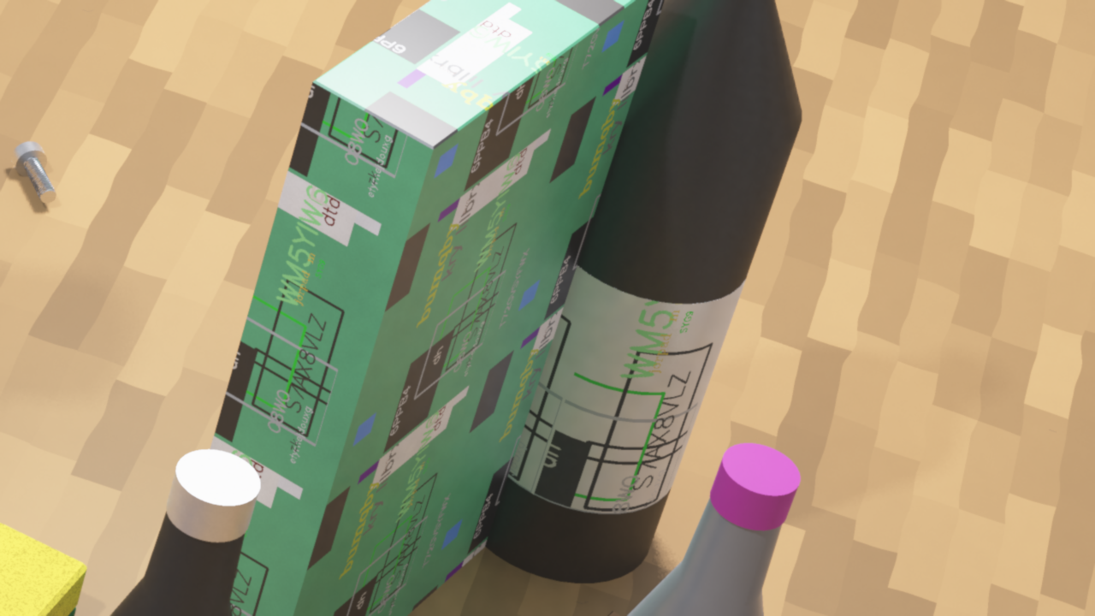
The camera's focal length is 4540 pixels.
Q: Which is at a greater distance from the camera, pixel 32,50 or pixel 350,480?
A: In terms of distance to the camera, between pixel 32,50 and pixel 350,480 the larger belongs to pixel 32,50.
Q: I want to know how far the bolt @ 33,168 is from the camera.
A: Relative to the camera, the bolt @ 33,168 sits at a depth of 2.09 metres.
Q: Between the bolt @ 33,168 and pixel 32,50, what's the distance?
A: The estimated distance from pixel 32,50 to the bolt @ 33,168 is 0.11 metres.
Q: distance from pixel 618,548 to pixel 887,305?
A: distance from pixel 618,548 to pixel 887,305 is roughly 0.29 metres
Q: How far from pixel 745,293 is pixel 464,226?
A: The direct distance between pixel 464,226 and pixel 745,293 works out to 0.47 metres.
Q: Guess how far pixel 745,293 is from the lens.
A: Seen from the camera, pixel 745,293 lies at a depth of 2.18 metres.
